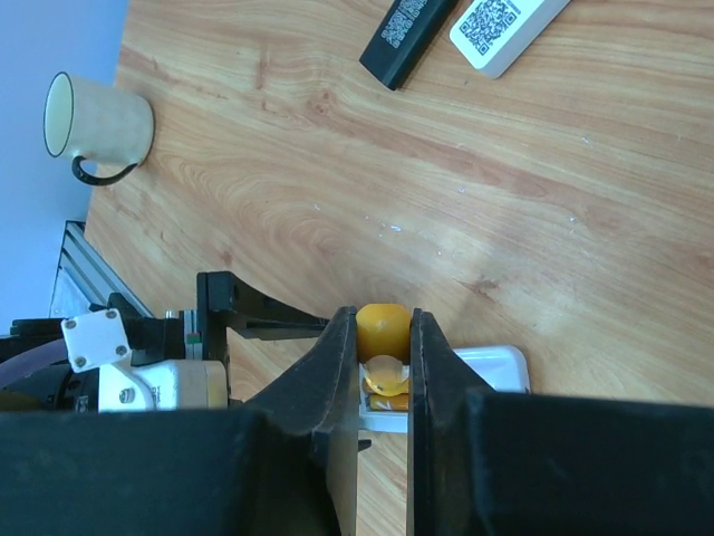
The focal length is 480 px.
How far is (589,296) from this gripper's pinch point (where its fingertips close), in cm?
14.3

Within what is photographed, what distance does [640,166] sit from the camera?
22.0 centimetres

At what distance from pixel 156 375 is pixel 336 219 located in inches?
7.95

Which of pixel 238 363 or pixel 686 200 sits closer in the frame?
pixel 686 200

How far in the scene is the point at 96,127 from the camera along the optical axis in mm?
506

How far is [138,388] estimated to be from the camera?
0.177 metres

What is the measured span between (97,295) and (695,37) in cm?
68.2

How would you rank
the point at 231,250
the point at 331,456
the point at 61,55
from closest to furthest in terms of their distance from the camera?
the point at 331,456, the point at 231,250, the point at 61,55

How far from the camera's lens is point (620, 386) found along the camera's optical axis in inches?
8.81

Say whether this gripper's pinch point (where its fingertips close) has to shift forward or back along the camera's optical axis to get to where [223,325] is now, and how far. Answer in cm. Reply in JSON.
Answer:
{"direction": "forward", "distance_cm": 11.3}

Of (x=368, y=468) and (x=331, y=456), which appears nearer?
(x=331, y=456)

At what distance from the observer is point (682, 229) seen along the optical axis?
0.208 metres

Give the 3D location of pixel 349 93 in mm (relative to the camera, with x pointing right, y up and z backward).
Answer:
(-5, 128, -350)

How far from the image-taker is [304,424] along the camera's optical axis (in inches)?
2.66

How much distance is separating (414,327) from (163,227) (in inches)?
18.72

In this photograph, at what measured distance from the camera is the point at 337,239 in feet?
1.165

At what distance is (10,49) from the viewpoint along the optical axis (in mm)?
599

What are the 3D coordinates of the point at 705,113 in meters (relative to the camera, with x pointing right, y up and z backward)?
(0.155, 0.069, -0.203)

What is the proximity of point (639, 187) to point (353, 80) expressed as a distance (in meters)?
0.212

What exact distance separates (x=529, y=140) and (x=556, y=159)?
0.020 metres

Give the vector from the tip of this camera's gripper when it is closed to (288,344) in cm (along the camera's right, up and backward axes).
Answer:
(-5.7, -4.4, -24.1)

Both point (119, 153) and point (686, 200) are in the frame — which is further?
point (119, 153)

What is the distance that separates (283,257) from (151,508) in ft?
1.212

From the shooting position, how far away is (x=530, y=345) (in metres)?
0.255

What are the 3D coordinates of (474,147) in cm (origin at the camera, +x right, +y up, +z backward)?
(7.0, 7.1, -28.0)

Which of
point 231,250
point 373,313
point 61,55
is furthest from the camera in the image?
point 61,55

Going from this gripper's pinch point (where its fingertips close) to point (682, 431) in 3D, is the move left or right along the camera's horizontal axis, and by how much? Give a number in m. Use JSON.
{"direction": "right", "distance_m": 0.021}
